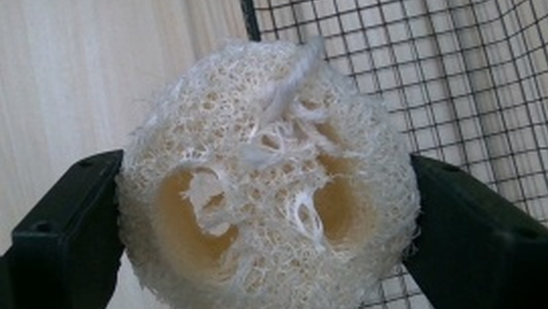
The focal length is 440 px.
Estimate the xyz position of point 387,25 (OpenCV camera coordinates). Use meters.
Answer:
(0.067, -0.077, 0.271)

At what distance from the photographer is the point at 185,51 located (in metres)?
0.265

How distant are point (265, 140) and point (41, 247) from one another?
41 millimetres

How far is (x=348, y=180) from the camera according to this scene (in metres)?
0.084

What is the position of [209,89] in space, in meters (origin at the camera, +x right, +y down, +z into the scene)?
(-0.012, -0.012, 0.079)

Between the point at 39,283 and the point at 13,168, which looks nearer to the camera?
the point at 39,283

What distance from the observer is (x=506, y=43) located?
0.273 meters

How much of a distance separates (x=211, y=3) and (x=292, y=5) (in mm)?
50

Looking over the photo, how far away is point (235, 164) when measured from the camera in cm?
7.8

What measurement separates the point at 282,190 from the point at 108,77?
0.713 ft

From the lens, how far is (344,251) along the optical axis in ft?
0.274

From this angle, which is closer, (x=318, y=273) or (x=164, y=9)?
(x=318, y=273)

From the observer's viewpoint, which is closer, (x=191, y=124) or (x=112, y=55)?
(x=191, y=124)

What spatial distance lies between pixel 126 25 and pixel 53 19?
48mm

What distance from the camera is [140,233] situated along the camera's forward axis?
82mm

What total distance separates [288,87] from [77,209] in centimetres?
4.2

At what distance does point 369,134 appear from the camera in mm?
83

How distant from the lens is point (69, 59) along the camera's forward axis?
26.2cm

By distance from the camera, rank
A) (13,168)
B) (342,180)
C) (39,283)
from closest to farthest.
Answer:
1. (39,283)
2. (342,180)
3. (13,168)

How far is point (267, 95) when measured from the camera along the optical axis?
0.079m

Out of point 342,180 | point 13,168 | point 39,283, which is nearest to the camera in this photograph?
point 39,283

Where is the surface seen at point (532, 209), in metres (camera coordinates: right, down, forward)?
(0.145, 0.031, 0.269)

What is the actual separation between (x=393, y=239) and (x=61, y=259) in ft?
0.194
